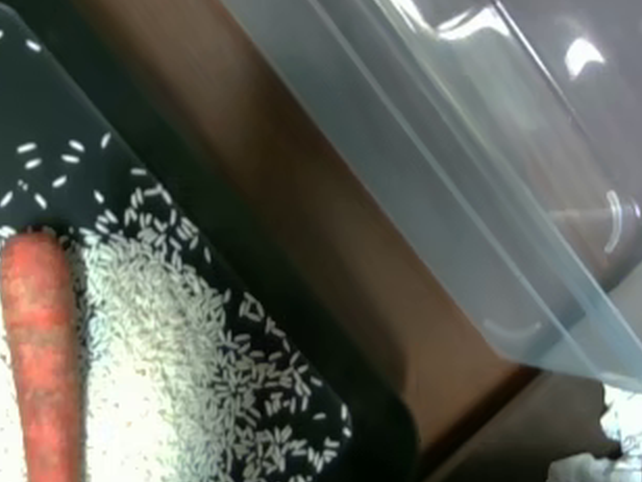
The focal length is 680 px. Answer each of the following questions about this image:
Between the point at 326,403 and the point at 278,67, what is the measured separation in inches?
5.95

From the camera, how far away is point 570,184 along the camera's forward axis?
14.57 inches

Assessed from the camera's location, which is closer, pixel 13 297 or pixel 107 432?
pixel 13 297

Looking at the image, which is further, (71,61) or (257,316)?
(257,316)

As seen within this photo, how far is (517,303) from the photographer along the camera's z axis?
0.292m

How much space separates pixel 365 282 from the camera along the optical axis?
32.3cm

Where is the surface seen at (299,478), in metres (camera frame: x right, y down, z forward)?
(-0.010, 0.106, 0.301)

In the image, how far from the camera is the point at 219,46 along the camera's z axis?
30.0 cm

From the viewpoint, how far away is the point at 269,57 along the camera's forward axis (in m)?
0.304

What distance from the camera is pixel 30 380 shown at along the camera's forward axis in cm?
23.6

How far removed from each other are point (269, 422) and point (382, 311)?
0.074 m

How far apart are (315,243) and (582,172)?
0.488 feet

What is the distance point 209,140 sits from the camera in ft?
0.969

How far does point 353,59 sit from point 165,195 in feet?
0.307

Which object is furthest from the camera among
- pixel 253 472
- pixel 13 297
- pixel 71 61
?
pixel 253 472

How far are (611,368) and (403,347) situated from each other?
0.087m

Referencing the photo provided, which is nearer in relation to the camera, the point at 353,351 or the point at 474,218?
the point at 474,218

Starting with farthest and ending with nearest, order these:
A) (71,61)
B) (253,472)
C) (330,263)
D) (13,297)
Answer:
(330,263), (253,472), (71,61), (13,297)

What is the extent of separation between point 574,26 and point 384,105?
0.433ft

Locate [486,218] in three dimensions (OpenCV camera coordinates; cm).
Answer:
(5.8, -0.8, 26.2)

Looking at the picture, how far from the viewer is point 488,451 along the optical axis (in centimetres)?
34.2

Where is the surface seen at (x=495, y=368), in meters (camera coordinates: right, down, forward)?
(0.082, 0.062, 0.347)

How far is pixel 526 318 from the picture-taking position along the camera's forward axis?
0.973ft
